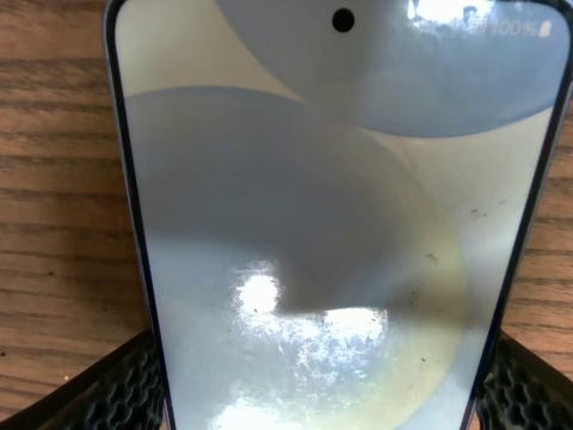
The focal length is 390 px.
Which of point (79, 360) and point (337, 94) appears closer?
point (337, 94)

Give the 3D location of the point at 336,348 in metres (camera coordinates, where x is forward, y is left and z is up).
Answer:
(0.082, -0.011, -0.028)

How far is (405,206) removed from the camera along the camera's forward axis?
68mm

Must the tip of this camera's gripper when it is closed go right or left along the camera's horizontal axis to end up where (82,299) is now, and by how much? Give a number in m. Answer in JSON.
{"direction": "left", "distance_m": 0.052}

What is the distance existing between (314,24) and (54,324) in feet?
0.300

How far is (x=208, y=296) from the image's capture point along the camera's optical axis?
7.9 cm

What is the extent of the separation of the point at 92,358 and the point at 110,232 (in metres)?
0.038

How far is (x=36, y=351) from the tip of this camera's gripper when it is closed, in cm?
6.8

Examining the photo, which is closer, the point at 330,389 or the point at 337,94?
the point at 337,94

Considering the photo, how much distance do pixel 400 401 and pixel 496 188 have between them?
2.14 inches

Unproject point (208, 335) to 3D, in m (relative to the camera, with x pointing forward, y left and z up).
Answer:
(0.083, 0.016, -0.025)

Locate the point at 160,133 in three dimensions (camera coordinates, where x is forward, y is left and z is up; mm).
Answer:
(66, 21, 14)

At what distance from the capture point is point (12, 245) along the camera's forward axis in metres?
0.088

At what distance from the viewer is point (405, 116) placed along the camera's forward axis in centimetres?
6.1

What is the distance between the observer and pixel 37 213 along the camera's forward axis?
85 mm

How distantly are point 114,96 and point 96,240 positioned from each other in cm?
3.6

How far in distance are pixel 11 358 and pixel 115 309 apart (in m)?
0.034

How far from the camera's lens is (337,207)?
69mm

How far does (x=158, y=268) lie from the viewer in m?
0.077

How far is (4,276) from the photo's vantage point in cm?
9.2

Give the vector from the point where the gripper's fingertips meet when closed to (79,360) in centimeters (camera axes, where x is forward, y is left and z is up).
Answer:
(0.7, 5.7, -0.3)

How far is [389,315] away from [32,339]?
0.088 metres

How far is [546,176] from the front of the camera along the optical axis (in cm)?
7.4

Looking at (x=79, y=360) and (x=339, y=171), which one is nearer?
(x=339, y=171)
